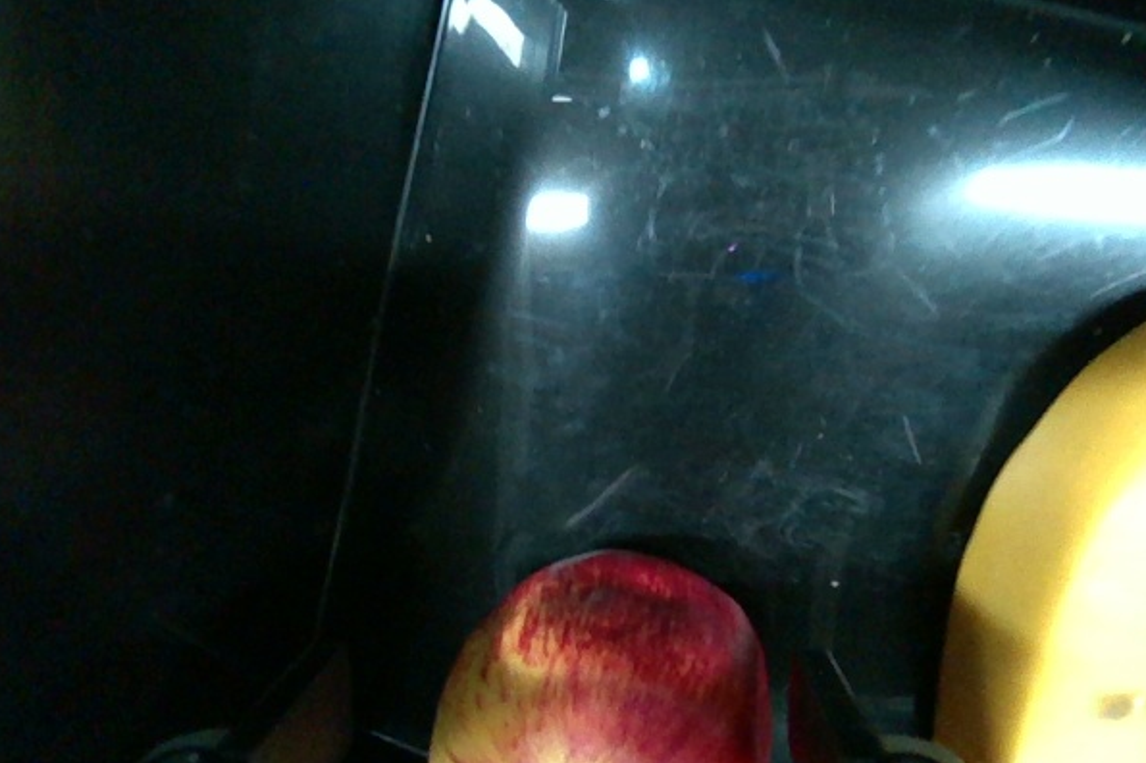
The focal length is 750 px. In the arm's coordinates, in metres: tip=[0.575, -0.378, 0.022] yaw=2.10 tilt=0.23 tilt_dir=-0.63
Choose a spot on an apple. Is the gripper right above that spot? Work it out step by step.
Apple: pixel (603, 719)
Going straight down, the gripper lands at: (569, 687)
Error right in the picture ≈ 0.016 m
Error up in the picture ≈ 0.017 m (as if seen from straight overhead; perspective puts the point's pixel below the landing spot)
Picture right, in the arm's axes = (cos(yaw), sin(yaw)) = (cos(2.10), sin(2.10)) = (-0.505, 0.863)
Picture up, in the arm's axes = (-sin(yaw), cos(yaw)) = (-0.863, -0.505)
Move = error right · picture right + error up · picture up = 0.016 · (-0.505, 0.863) + 0.017 · (-0.863, -0.505) = (-0.023, 0.005) m
New position = tip + move = (0.575, -0.378) + (-0.023, 0.005) = (0.552, -0.373) m
Distance to move = √((-0.023)² + 0.005²) = 0.024 m
Lined up (within 0.02 m)? 0.024 ≥ 0.02, so no
